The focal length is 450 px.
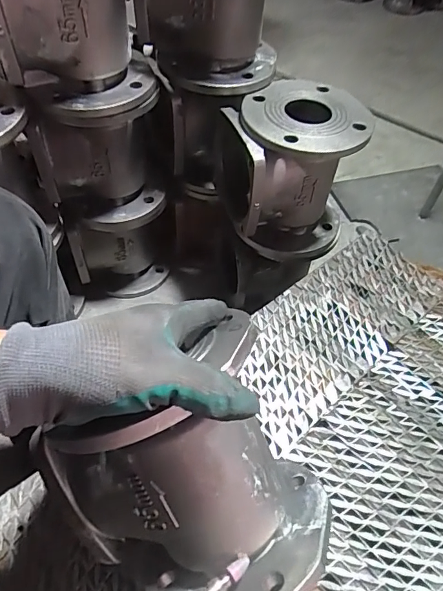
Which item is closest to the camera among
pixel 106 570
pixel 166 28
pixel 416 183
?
pixel 106 570

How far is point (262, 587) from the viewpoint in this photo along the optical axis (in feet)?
1.159

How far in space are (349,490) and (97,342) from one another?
15.45 inches

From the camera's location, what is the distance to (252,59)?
2.370ft

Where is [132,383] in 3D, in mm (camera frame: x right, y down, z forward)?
(-51, 50, 259)

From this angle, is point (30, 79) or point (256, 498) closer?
point (256, 498)

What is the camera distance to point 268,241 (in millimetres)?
776

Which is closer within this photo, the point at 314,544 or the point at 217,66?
the point at 314,544

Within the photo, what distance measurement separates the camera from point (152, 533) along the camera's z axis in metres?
0.362

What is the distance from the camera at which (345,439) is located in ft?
1.830

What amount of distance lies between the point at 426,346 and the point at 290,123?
373mm

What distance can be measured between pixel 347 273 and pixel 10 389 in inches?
22.77

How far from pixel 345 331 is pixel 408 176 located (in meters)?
0.856

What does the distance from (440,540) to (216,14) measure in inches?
27.93

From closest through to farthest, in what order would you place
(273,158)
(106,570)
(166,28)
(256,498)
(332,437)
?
(256,498) → (106,570) → (332,437) → (273,158) → (166,28)

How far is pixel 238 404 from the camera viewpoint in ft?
0.916

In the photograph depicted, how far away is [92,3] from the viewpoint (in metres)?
0.592

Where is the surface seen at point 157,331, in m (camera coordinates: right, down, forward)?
(-0.041, 0.023, 0.289)

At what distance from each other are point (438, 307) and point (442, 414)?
175 millimetres

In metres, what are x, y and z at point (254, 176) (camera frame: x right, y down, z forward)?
(0.047, -0.166, 0.636)

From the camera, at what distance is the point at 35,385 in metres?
0.257

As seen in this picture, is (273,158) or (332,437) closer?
(332,437)

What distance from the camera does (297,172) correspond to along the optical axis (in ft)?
2.138
